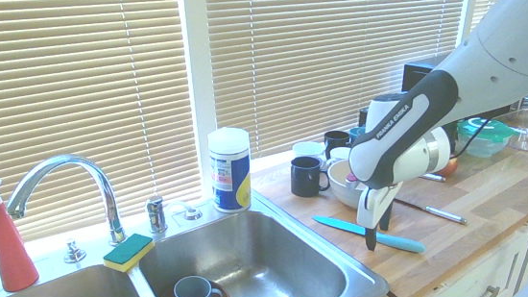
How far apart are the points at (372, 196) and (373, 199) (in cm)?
0.7
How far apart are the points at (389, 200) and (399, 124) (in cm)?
31.3
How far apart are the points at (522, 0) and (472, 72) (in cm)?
9.3
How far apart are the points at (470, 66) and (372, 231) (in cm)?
43.5
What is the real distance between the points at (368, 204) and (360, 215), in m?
0.032
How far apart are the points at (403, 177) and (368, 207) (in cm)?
12.6
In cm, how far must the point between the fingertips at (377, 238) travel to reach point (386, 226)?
4.2
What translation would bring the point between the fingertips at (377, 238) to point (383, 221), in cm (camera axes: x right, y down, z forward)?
2.0, -3.8, 1.7
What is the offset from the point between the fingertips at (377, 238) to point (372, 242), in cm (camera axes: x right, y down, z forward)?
-3.1, -0.2, -5.1
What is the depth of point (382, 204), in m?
0.793
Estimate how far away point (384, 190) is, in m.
0.782
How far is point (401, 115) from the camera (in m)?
0.560
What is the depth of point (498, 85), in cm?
46.5
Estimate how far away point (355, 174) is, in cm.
66.9
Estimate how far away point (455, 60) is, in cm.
49.7
